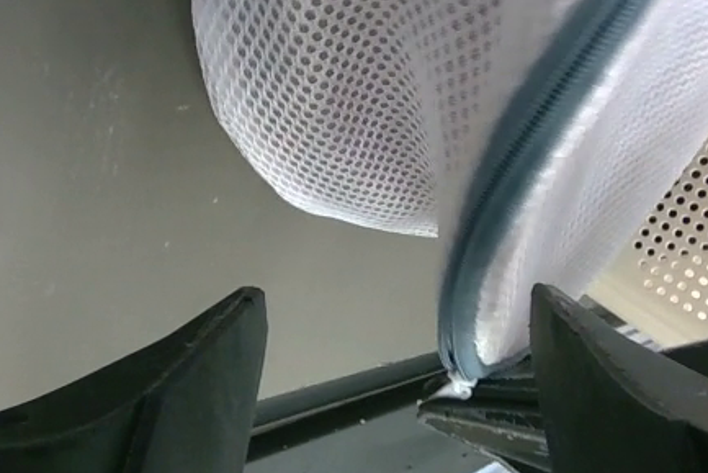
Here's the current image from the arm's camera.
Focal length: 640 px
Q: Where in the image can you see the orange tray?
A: Not in frame.
